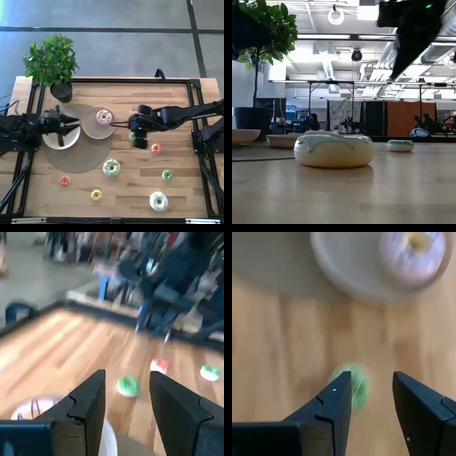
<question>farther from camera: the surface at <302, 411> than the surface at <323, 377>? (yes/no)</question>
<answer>no</answer>
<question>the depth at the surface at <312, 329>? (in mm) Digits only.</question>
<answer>249</answer>
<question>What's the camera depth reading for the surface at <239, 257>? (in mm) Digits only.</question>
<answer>253</answer>
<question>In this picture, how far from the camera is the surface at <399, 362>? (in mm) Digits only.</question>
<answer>255</answer>
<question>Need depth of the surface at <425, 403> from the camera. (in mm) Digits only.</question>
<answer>68</answer>
